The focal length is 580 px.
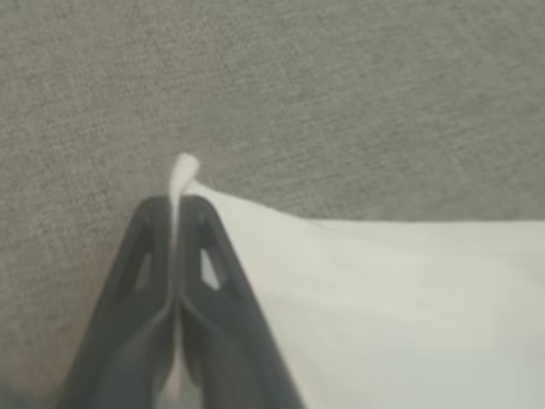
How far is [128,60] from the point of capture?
13.2cm

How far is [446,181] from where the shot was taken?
142mm

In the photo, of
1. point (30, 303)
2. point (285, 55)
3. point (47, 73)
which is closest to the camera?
point (30, 303)

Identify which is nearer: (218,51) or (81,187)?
(81,187)

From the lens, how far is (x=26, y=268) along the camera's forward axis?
0.340 ft

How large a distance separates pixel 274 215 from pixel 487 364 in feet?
0.171

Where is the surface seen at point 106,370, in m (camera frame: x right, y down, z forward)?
(-0.020, 0.020, 0.068)

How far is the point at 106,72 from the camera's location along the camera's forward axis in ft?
0.423

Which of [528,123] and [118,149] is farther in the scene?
[528,123]

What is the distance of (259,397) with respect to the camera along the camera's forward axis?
0.067 m

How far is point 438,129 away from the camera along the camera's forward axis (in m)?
0.149

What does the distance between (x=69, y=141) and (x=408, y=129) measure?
8.0 centimetres

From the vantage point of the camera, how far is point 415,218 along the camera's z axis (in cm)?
13.5

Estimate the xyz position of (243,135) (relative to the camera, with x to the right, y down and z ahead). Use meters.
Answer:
(-0.006, -0.015, 0.131)

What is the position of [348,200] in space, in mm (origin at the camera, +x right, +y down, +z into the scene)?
(16, -1, 132)

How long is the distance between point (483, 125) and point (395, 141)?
0.086ft

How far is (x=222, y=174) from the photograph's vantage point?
125mm

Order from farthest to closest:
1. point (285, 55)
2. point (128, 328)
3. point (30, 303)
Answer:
1. point (285, 55)
2. point (30, 303)
3. point (128, 328)

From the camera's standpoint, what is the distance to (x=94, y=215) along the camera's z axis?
0.112m

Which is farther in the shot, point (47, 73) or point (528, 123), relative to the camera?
point (528, 123)

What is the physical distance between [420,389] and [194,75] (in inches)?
3.23

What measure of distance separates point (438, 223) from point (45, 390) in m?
0.089
